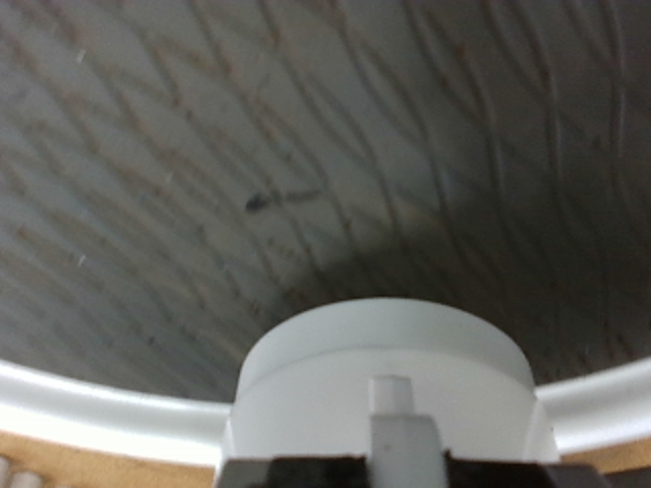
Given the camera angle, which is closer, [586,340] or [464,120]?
[464,120]

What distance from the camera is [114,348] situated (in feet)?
0.51

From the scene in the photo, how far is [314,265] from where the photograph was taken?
12.8cm

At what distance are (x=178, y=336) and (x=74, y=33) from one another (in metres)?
0.08

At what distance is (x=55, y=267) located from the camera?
133mm

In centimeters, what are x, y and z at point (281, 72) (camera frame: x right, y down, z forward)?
(-0.8, -2.6, 9.5)

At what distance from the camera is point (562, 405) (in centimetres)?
15.2

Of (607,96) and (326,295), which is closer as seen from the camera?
(607,96)

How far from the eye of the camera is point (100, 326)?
0.485 ft

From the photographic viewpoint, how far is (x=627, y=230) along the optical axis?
0.11 m

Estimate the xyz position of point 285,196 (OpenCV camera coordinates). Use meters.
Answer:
(-0.009, -0.009, 0.114)

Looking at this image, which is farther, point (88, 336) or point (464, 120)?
point (88, 336)

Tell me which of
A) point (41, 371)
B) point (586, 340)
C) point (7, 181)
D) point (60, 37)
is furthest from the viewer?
point (41, 371)

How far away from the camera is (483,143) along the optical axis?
0.10m

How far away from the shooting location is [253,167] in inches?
4.31

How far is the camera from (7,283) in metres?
0.14

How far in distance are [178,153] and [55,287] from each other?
0.05 m

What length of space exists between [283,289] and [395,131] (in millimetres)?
48

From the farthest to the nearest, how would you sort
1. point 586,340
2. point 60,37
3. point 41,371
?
point 41,371 > point 586,340 > point 60,37

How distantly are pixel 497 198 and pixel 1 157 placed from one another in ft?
0.29

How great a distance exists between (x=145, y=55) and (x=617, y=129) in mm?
74

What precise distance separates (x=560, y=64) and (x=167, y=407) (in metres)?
0.13

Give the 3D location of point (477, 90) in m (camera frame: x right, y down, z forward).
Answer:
(0.021, -0.023, 0.095)
